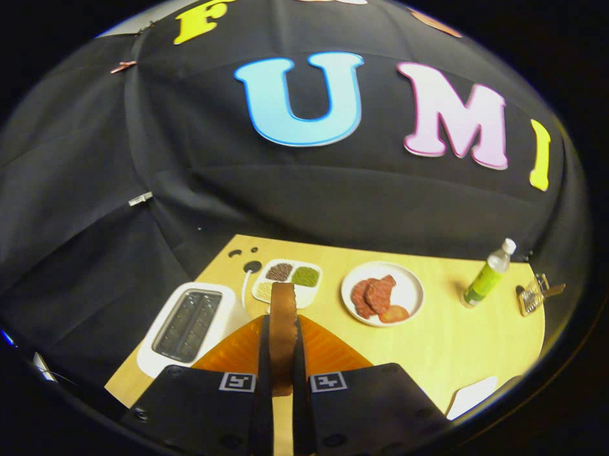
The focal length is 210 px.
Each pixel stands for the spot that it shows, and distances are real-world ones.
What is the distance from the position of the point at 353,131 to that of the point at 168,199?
27.48 inches

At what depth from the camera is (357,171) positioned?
1.715ft

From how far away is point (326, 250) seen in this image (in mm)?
628

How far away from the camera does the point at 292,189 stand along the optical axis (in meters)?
0.601

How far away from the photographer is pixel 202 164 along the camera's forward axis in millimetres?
612

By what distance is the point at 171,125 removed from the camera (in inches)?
21.00

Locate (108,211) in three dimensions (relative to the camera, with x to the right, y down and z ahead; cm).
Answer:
(-66.2, -7.5, 48.7)

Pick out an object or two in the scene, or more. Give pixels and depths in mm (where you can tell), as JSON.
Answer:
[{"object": "wooden table", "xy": [446, 342], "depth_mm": 311}, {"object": "white toaster", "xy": [186, 324], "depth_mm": 240}, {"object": "white compartment tray", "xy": [288, 279]}, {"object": "green bottle", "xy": [488, 276]}, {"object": "white plate", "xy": [382, 293], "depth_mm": 434}]

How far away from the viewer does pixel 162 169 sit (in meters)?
0.630

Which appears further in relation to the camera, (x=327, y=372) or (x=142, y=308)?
(x=142, y=308)

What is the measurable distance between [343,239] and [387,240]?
0.140 meters

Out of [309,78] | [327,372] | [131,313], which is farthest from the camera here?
[131,313]

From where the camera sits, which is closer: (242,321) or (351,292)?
(242,321)

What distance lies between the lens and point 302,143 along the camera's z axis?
0.506 m

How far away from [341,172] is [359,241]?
257 millimetres

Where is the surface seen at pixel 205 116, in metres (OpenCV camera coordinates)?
(-0.287, -0.393, 0.501)

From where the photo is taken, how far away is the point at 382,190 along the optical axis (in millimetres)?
535

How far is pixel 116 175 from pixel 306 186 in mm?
669
